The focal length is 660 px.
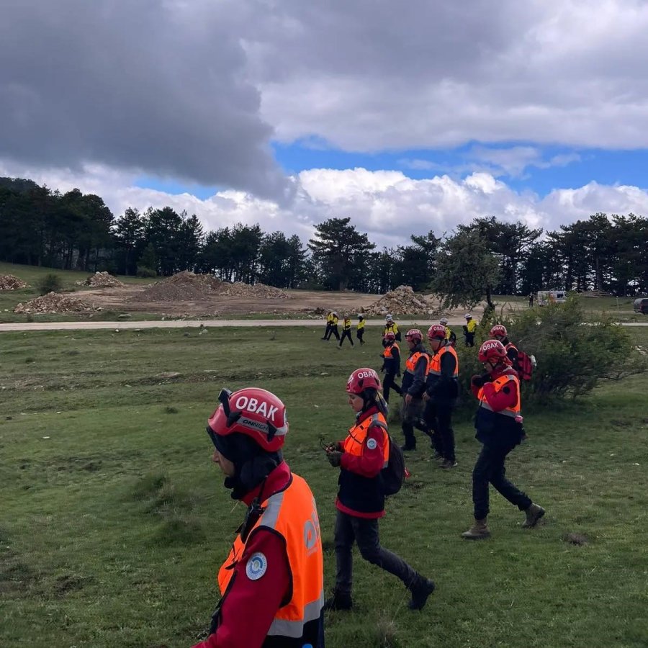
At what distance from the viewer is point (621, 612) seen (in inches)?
193

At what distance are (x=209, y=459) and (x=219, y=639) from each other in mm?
9053

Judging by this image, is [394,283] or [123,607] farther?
[394,283]

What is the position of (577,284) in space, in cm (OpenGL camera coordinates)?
(2888, 446, -7506)

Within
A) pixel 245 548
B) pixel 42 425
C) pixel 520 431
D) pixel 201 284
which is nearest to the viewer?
pixel 245 548

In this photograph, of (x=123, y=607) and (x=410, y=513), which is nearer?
(x=123, y=607)

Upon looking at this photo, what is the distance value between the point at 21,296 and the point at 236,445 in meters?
51.7

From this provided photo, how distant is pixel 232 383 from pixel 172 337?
36.8 feet

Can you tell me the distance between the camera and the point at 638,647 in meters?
4.43

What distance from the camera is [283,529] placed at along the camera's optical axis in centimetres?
236

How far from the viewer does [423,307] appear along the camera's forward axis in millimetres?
46312

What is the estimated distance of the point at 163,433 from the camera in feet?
42.2

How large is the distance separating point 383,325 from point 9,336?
60.1 feet

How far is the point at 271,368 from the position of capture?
20.8 metres

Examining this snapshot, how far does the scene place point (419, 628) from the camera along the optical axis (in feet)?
16.2

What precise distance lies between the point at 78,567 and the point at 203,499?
2.34 m

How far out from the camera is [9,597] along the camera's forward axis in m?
5.81

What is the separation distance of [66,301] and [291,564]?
43.5 m

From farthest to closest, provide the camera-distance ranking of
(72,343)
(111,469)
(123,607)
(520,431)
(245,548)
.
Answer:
(72,343) → (111,469) → (520,431) → (123,607) → (245,548)

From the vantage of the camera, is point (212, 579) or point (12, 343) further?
point (12, 343)

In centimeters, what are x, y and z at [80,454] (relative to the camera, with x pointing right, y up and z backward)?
(-429, -230, -1161)

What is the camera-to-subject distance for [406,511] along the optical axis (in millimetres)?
7926

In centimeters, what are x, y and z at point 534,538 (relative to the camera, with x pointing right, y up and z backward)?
(213, -217, -667)
